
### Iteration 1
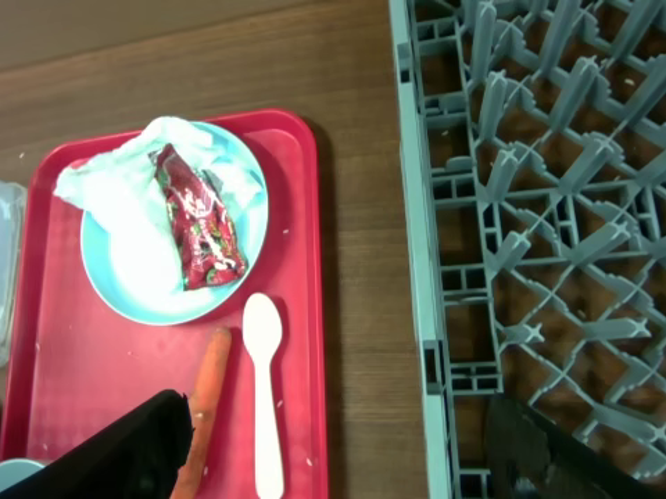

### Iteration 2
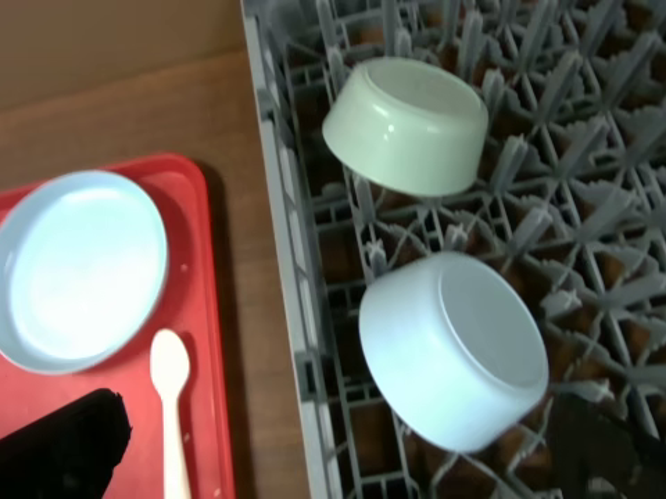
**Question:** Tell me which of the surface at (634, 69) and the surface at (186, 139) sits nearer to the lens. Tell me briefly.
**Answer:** The surface at (634, 69), it seems.

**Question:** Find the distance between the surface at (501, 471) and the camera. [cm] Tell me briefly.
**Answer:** Its depth is about 31.1cm.

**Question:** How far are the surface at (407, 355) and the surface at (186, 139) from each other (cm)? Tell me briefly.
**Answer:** It comes to 32.5cm.

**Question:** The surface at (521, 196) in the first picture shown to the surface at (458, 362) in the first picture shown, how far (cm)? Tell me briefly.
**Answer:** roughly 13.2cm

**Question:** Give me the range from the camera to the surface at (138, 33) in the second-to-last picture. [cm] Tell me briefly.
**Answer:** Looks like 47.3cm.

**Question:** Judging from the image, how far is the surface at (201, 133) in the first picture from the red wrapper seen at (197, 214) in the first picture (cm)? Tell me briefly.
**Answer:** Around 7.0cm.

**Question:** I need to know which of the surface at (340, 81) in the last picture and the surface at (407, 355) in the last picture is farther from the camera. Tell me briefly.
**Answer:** The surface at (340, 81) in the last picture sits farther back.

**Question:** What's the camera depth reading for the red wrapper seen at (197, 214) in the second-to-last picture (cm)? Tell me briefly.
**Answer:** Close to 38.8cm.

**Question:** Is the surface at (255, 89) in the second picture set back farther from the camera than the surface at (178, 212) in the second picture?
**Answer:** no

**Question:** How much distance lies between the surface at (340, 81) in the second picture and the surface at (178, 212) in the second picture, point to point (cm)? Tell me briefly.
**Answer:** They're about 19.1cm apart.

